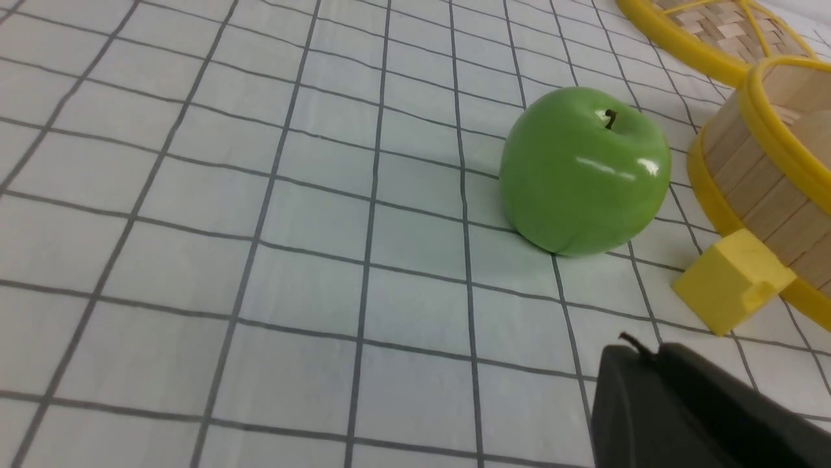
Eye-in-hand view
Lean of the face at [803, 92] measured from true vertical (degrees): 8°
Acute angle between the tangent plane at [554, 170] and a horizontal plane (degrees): 74°
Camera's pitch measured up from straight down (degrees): 46°
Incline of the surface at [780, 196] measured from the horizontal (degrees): 86°
